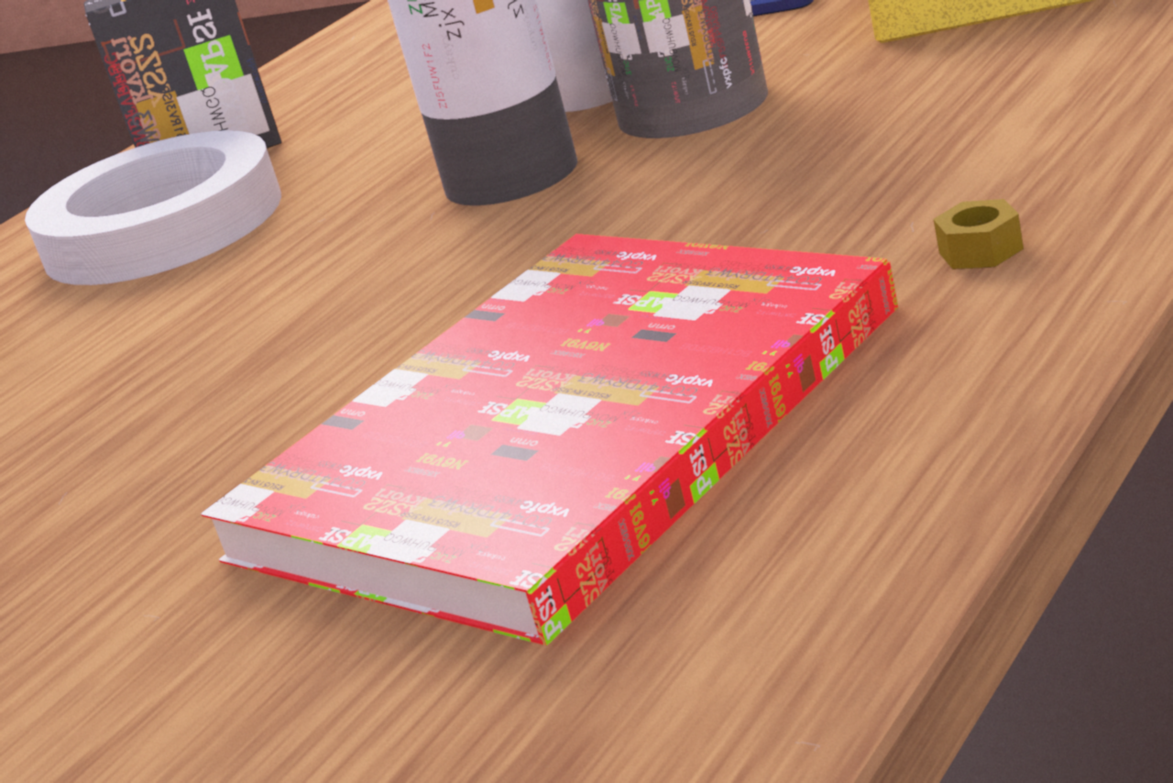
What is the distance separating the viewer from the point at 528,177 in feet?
2.671

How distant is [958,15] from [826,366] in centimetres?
31.6

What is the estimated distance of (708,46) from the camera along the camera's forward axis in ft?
2.690

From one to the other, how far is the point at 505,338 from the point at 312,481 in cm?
9.3

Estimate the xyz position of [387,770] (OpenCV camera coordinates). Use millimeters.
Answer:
(-50, 96, 487)

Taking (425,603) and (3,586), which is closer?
(425,603)

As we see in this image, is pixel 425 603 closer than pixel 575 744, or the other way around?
pixel 575 744

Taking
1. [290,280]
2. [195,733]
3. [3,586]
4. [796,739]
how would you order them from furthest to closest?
[290,280] > [3,586] > [195,733] > [796,739]

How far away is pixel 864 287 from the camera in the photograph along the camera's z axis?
2.053 feet

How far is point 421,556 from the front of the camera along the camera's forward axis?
1.769ft

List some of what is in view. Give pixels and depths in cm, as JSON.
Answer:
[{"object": "book", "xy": [553, 429], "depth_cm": 58.7}, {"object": "box", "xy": [180, 68], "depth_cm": 93.4}]

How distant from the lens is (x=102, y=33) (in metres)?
0.918

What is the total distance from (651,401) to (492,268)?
0.186 m

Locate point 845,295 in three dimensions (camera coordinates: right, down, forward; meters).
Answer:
(0.083, -0.031, 0.620)

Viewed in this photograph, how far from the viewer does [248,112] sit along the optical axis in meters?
0.952

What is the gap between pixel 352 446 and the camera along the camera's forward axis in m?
0.609

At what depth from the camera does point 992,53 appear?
2.737ft

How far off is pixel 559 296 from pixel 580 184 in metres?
0.152
